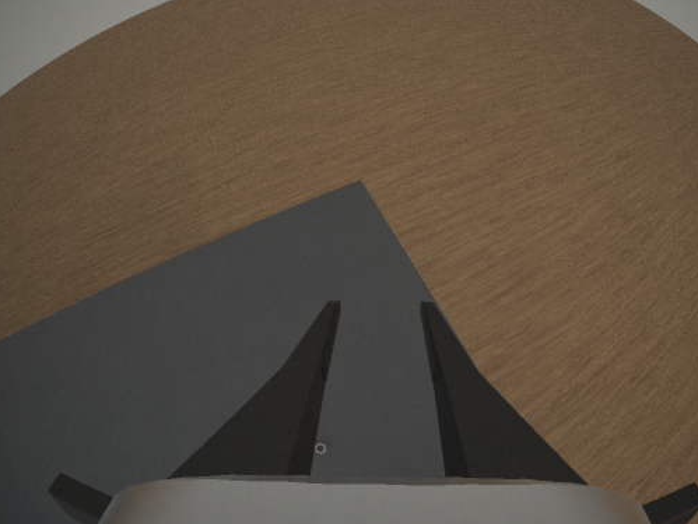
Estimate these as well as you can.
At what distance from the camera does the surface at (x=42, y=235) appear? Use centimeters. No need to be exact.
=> 150 cm from the camera.
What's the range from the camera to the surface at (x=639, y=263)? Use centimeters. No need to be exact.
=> Approximately 112 cm.
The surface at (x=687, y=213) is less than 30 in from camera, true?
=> No
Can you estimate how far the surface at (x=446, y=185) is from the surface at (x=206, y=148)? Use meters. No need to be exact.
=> Around 1.15 m.
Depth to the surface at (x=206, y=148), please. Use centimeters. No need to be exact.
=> Looks like 164 cm.
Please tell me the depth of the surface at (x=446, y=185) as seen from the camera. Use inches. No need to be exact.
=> Roughly 55 in.
